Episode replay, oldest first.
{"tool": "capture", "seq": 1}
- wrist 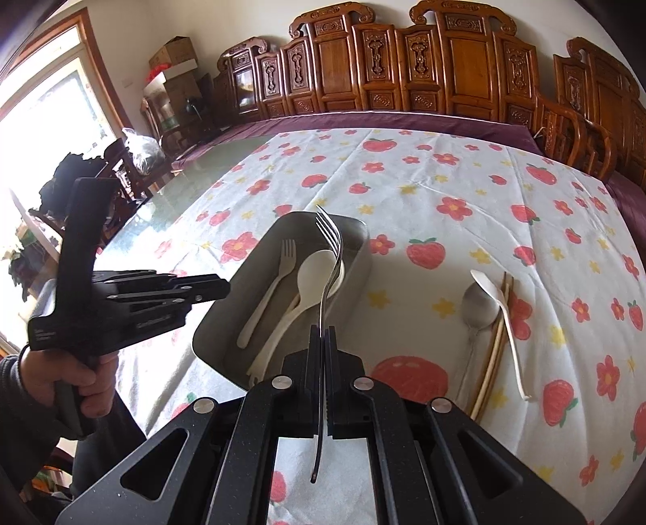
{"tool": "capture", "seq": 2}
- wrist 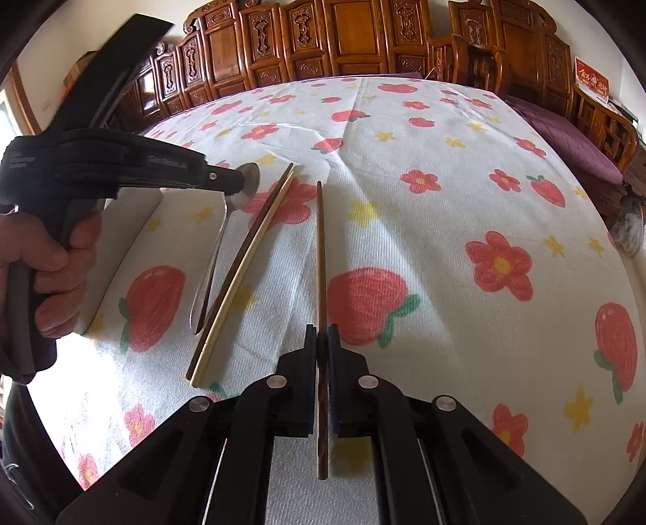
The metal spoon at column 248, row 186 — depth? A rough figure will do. 193 mm
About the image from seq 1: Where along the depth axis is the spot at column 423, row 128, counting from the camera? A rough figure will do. 788 mm
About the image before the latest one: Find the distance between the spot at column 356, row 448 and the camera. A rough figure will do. 174 mm
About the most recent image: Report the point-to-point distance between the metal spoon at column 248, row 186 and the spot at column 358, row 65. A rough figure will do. 1120 mm
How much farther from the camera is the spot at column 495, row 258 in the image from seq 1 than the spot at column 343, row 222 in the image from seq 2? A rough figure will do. 80 mm
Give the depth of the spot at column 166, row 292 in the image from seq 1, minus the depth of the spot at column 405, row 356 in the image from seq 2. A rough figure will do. 39 mm
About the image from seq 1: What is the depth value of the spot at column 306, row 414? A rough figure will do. 69 mm
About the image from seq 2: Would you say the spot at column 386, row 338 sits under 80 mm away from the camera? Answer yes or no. no
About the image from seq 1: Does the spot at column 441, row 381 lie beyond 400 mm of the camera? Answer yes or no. no
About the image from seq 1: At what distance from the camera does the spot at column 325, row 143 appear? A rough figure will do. 576 mm
